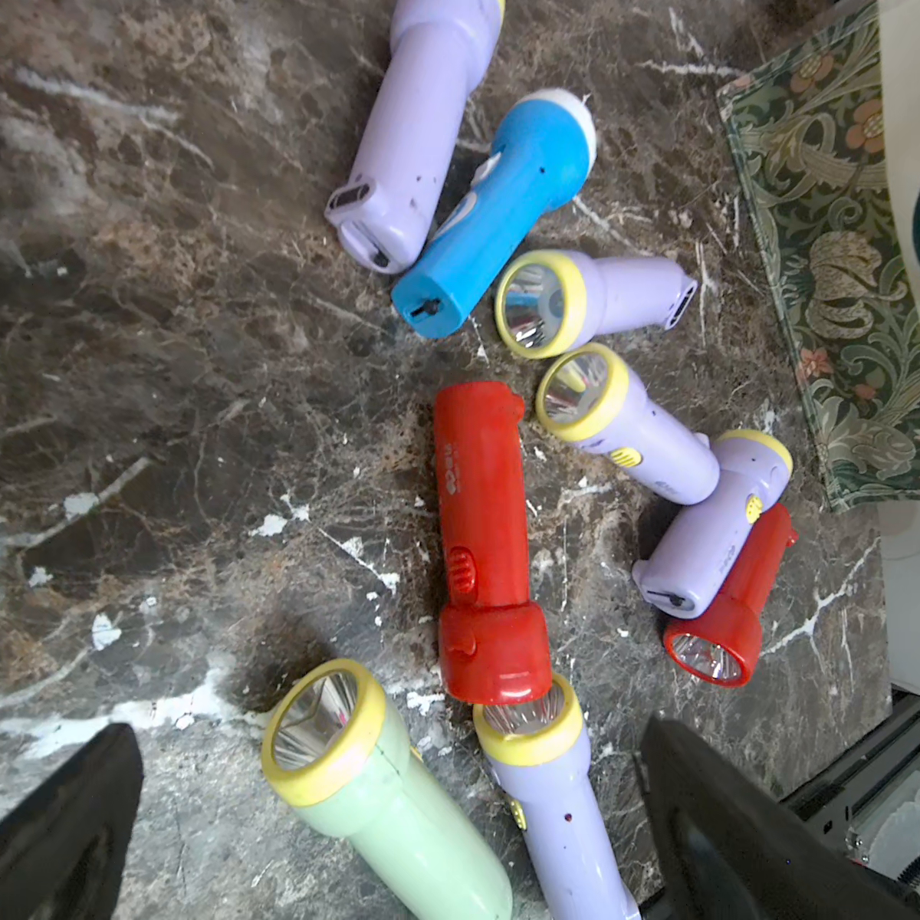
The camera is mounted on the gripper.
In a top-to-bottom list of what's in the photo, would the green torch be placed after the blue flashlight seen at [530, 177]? Yes
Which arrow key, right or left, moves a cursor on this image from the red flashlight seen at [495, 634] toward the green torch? Left
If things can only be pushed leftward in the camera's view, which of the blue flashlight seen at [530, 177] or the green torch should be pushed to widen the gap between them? The green torch
